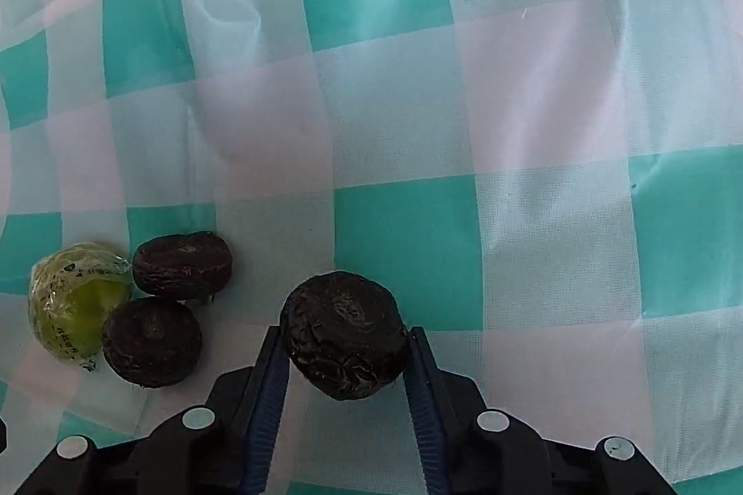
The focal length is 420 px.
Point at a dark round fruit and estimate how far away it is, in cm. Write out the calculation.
Location: (343, 333)
Opposite edges: (289, 355), (399, 315)
Apparent size = sqrt((399 - 289)^2 + (355 - 315)^2) = 117 px
Physical size: about 3.2 cm
Distance = focal length * physical size / apparent size = 420 * 3.2 / 117 = 11.5 cm
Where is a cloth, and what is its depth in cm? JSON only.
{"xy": [561, 79], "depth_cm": 12.4}
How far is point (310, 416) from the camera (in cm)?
13.2
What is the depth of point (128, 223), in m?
0.200
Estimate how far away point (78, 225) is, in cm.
20.9
